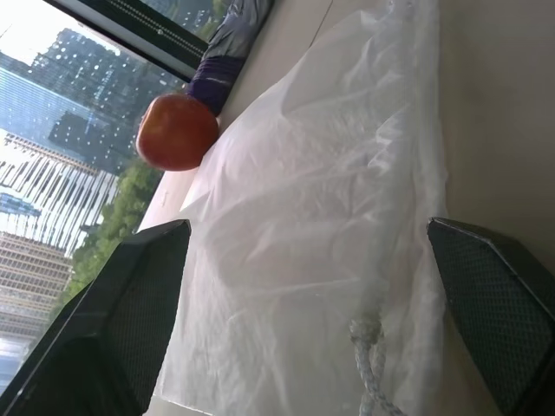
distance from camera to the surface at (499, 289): 67 mm.
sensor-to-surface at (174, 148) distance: 412 mm.
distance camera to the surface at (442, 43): 142 mm.
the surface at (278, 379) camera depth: 110 mm.
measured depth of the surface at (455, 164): 111 mm.
